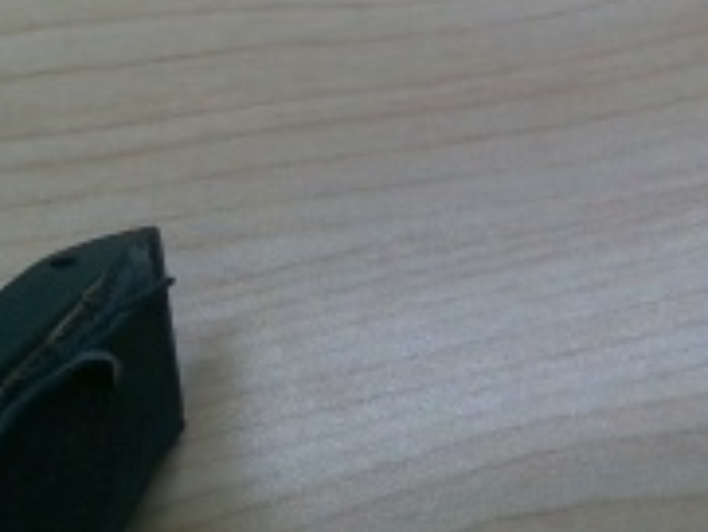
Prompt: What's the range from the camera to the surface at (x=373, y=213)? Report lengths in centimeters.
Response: Estimated at 11.9 centimeters.

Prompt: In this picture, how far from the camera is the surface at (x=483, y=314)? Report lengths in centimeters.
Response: I'd say 11.1 centimeters.

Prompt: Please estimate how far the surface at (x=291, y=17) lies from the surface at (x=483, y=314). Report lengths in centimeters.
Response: I'd say 5.7 centimeters.

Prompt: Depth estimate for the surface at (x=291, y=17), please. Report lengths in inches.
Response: Looks like 5.3 inches.

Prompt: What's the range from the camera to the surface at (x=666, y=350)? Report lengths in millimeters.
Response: Approximately 105 millimeters.

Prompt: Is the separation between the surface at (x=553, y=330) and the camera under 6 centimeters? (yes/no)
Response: no

